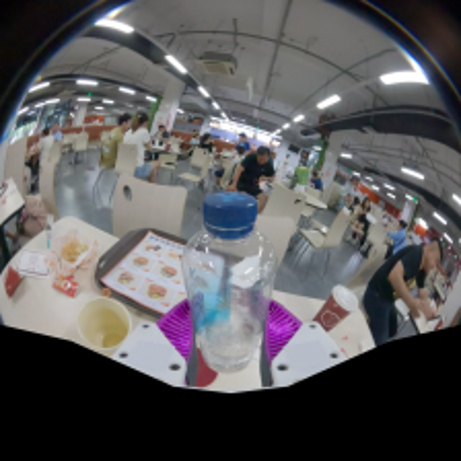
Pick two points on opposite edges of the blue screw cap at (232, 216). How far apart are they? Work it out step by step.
Physical size ≈ 2.5 cm
Edges: (204, 216), (256, 216)
Size in the image = 256 - 204 = 52 px
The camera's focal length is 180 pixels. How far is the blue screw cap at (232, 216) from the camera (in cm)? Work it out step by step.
Depth = focal length × physical size / size in the image = 180 × 2.5 / 52 = 8.7 cm
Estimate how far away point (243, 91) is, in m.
4.85
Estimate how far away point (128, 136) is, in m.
1.70
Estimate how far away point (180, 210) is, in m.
0.71
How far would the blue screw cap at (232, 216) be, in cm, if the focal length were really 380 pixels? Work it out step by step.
Depth = focal length × physical size / size in the image = 380 × 2.5 / 52 = 18.3 cm
